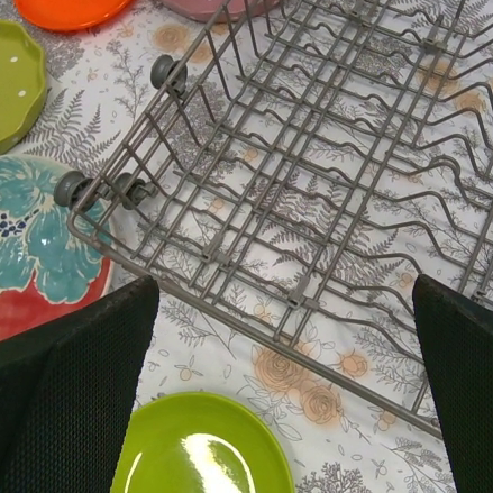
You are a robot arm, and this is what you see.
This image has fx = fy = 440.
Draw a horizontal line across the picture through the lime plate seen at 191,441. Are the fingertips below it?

No.

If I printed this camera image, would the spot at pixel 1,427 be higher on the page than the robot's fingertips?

No.

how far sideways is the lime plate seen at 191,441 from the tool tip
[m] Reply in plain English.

Roughly 0.071 m left.

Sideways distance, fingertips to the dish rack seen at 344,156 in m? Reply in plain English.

It comes to 0.052 m right.

